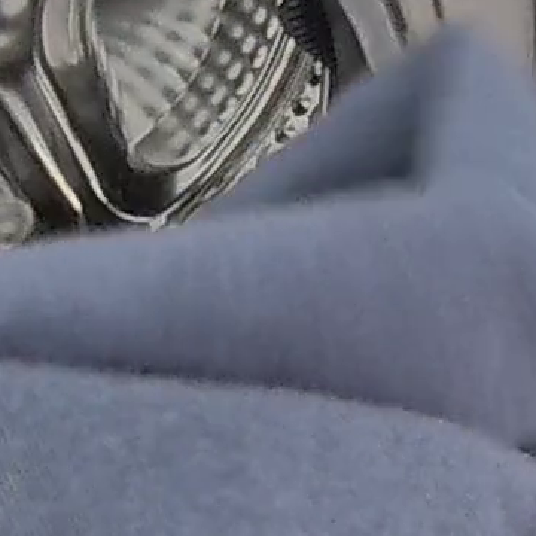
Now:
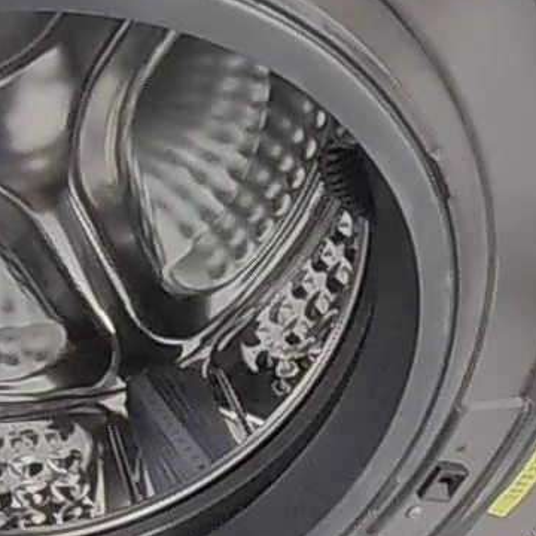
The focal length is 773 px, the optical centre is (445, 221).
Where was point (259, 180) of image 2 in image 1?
[221, 62]
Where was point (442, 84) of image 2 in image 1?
out of view
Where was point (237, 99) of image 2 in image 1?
out of view
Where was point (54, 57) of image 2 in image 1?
out of view
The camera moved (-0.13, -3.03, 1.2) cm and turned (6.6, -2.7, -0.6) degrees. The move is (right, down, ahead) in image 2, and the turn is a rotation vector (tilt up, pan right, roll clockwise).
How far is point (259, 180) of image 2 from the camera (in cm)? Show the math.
Same point in image 1: (221, 62)
Lens distortion: too large to triangulate
Estimated depth ≈ 59.5 cm
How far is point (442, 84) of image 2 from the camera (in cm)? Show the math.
Same point in image 1: out of view, so can't triangulate
Estimated depth ≈ 28.3 cm
